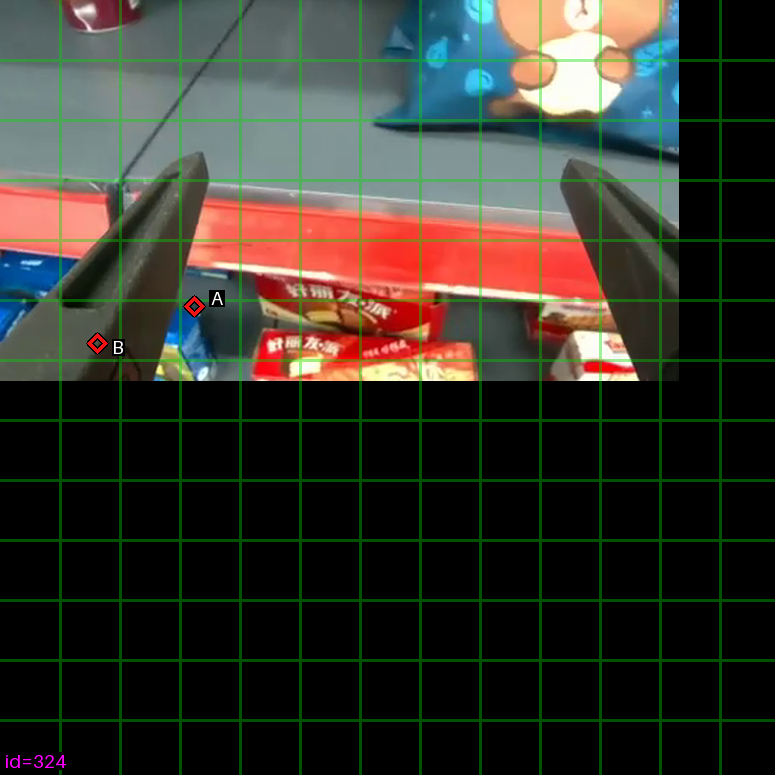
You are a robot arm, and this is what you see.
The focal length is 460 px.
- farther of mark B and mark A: mark A
